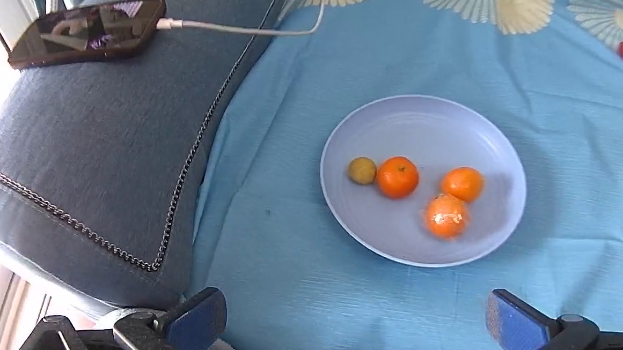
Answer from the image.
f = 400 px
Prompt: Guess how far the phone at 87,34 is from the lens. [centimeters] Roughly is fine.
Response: about 27 centimeters

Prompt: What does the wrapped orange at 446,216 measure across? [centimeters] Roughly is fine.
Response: about 4 centimeters

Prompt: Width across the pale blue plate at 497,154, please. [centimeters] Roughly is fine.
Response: about 20 centimeters

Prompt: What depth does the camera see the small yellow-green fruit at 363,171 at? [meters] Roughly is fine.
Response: about 0.37 meters

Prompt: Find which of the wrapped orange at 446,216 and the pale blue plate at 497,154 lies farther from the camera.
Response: the pale blue plate

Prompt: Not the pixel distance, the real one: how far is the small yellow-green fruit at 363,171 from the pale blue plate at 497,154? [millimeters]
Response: about 143 millimeters

